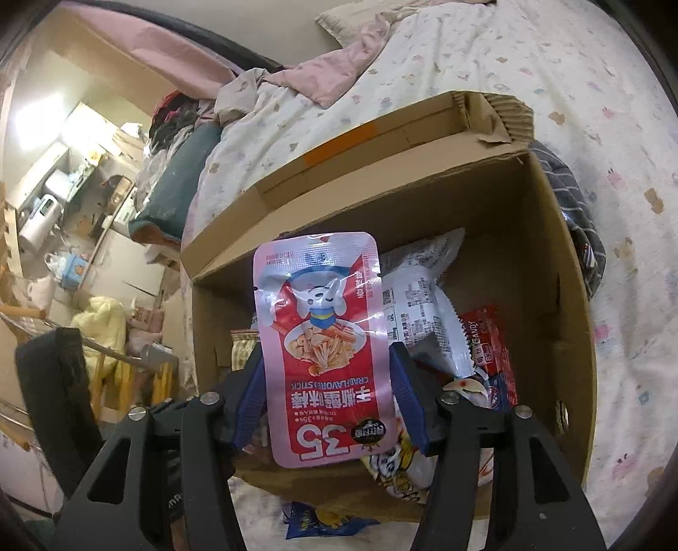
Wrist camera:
Pixel (307,474) is at a depth of 6.7 inches.
The z-distance from the camera to pixel (467,101) is 6.9 inches.
From the lens, pixel (164,378) is about 47.3 inches away.
Pixel (305,68) has a depth from the camera of 22.9 inches.
Between pixel (512,326) and pixel (427,395), the nearer to the camera turns out to be pixel (427,395).
The estimated depth of pixel (143,248) from the camera is 85.5 inches.
Pixel (143,248) and pixel (305,68) sit about 95.8 inches from each other.
